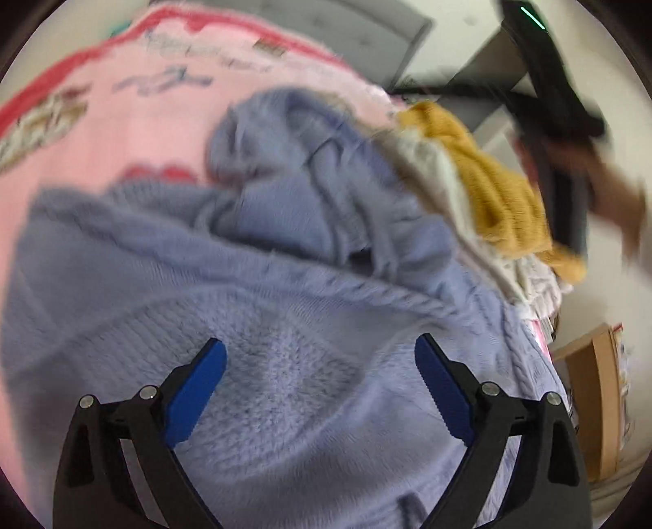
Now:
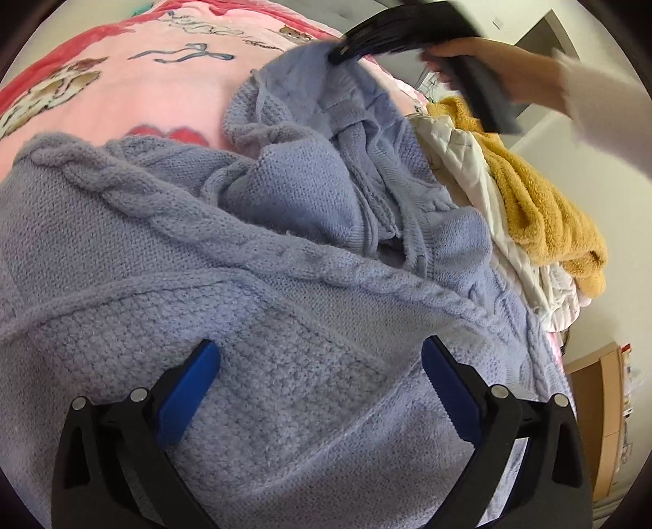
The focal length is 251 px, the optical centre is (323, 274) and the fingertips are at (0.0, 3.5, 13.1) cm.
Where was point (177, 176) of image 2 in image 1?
[174, 213]
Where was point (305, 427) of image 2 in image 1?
[301, 413]
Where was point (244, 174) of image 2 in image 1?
[230, 207]
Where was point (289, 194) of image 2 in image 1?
[270, 219]
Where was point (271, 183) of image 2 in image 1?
[254, 213]
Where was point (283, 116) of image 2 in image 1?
[260, 146]
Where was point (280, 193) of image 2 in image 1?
[262, 220]
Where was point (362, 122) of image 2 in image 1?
[332, 142]
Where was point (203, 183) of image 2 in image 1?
[196, 218]
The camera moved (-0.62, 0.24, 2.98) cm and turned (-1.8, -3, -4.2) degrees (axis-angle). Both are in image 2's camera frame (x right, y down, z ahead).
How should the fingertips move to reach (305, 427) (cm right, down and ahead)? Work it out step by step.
Same point in image 1: (301, 413)
Lens distortion: too large to triangulate
Depth ≈ 8.9 cm
Right of the camera ≈ -0.7 cm
Down from the camera ≈ 6.3 cm
Offset = (right, down, depth) - fingertips = (-0.7, 6.3, 8.9) - (0.0, 3.5, 13.1) = (-0.7, 2.8, -4.2) cm
Would the fingertips close on that exact spot? maybe
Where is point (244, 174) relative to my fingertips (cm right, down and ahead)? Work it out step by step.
Same point in image 1: (230, 207)
Lens distortion: too large to triangulate
Depth ≈ 12.5 cm
Right of the camera ≈ -4.3 cm
Down from the camera ≈ -5.5 cm
Offset = (right, down, depth) - fingertips = (-4.3, -5.5, 12.5) - (0.0, 3.5, 13.1) = (-4.3, -9.0, -0.6) cm
Would the fingertips close on that exact spot? no
